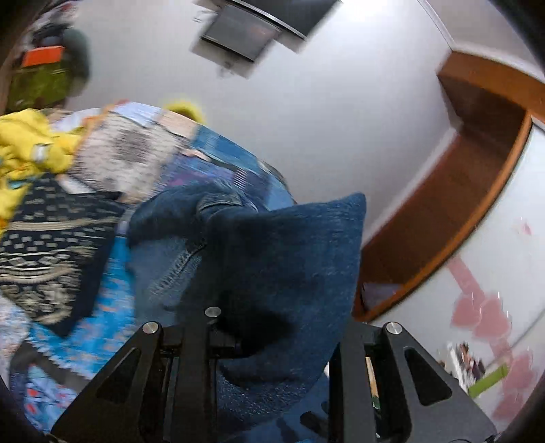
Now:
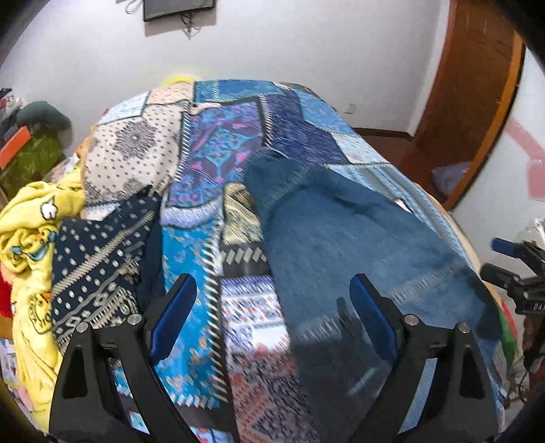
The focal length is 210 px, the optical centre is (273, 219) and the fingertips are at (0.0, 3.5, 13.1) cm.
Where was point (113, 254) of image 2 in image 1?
[72, 232]
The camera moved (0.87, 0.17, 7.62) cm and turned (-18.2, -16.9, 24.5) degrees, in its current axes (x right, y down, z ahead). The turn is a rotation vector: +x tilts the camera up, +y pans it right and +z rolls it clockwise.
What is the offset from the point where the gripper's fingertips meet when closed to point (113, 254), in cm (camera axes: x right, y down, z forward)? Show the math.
Same point in image 1: (72, 232)
Lens distortion: too large to triangulate
Depth by eye ≈ 24.1 cm
Right of the camera ≈ -23.6 cm
Down from the camera ≈ 5.1 cm
Offset = (right, down, depth) − fingertips = (-23.6, 5.1, 24.1) − (0.0, 3.5, 13.1) = (-23.6, 1.6, 11.0) cm
Between the fingers? no
